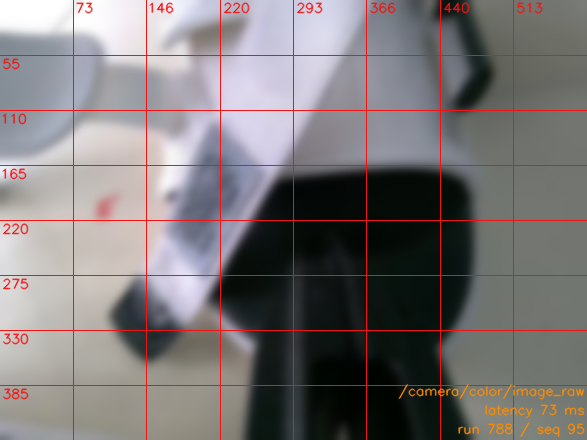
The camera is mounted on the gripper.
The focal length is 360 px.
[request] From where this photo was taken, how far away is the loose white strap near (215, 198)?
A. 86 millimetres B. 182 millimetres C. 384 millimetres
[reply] A. 86 millimetres
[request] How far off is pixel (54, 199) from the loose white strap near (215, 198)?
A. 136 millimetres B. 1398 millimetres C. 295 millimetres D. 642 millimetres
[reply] A. 136 millimetres
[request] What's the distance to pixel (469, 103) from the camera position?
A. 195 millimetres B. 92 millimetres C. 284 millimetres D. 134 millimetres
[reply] B. 92 millimetres
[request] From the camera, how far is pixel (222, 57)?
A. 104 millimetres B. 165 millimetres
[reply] A. 104 millimetres
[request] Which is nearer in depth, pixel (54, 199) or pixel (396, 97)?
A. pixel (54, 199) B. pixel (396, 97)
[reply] B. pixel (396, 97)
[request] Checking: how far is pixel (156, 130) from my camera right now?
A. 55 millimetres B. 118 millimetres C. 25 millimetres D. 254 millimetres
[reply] B. 118 millimetres
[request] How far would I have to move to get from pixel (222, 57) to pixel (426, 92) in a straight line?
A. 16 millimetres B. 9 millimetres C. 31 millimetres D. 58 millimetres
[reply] D. 58 millimetres
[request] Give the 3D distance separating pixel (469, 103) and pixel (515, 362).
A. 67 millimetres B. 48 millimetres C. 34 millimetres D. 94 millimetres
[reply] A. 67 millimetres
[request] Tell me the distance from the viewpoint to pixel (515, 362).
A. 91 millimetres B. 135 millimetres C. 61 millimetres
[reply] A. 91 millimetres
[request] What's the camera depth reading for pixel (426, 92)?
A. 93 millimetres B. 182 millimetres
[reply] A. 93 millimetres
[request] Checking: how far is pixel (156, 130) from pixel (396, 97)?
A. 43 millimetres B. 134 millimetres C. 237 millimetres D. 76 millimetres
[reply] D. 76 millimetres
